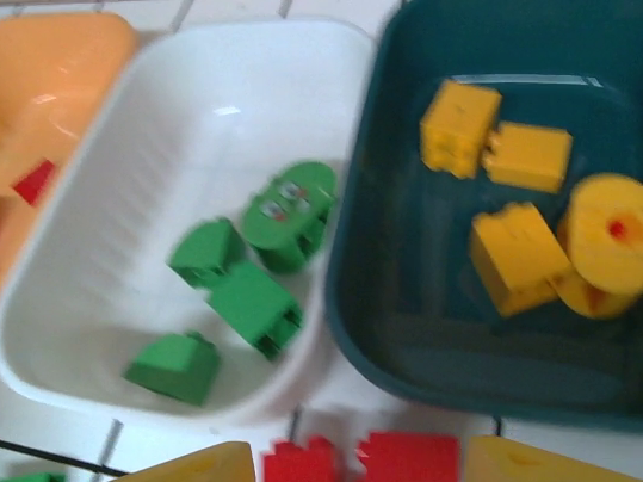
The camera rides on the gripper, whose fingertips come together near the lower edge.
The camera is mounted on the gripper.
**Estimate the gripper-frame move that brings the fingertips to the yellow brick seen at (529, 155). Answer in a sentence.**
The hand-frame displacement from the fingertips to the yellow brick seen at (529, 155) is 9.9 cm to the right, 2.3 cm up and 20.2 cm forward.

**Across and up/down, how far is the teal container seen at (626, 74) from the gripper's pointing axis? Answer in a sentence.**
Go 16.2 cm to the right and 6.4 cm up.

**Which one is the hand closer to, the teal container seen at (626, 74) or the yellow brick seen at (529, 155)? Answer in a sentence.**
The yellow brick is nearest.

